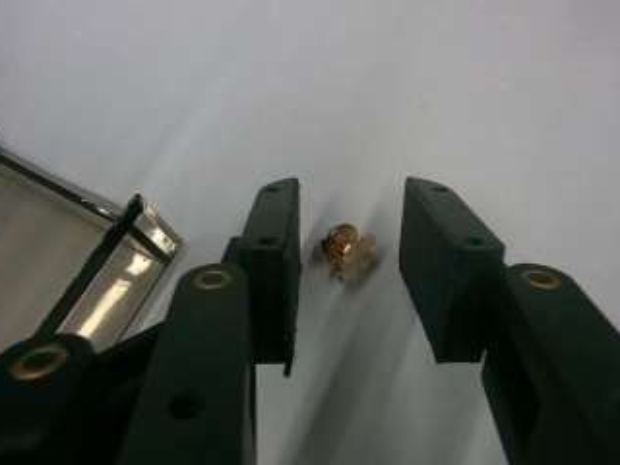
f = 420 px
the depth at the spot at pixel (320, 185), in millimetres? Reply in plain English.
The spot at pixel (320, 185) lies at roughly 123 mm from the camera.
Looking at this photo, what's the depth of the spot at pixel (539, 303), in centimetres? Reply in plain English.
From the lens, the spot at pixel (539, 303) is about 6.4 cm away.
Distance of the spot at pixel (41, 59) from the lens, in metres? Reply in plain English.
The estimated depth of the spot at pixel (41, 59) from the camera is 0.144 m.
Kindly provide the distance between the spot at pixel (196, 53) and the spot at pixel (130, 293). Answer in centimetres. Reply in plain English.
The Euclidean distance from the spot at pixel (196, 53) to the spot at pixel (130, 293) measures 8.4 cm.
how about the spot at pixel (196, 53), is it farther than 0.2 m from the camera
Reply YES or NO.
NO
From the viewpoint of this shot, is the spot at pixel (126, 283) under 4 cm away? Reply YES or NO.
NO
